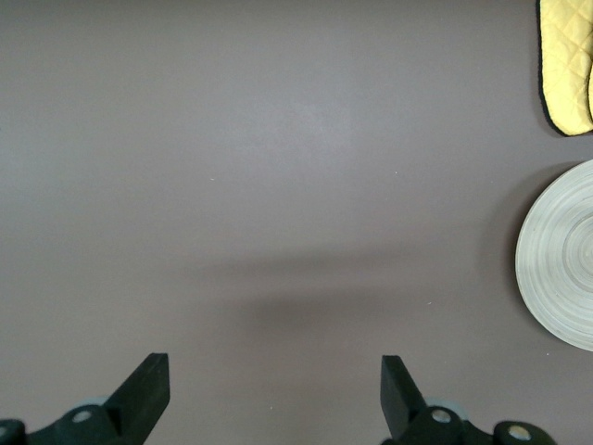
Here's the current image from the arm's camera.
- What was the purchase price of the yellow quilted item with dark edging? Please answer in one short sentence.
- The price cannot be determined from the photo.
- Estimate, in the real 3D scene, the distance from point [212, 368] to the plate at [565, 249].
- Around 57.8cm.
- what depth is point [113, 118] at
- Around 54.0cm.
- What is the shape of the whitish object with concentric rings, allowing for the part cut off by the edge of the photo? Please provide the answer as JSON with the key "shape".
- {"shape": "round"}
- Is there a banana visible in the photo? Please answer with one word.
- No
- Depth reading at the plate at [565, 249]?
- Around 53.3cm.
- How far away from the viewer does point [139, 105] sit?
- Around 53.7cm.
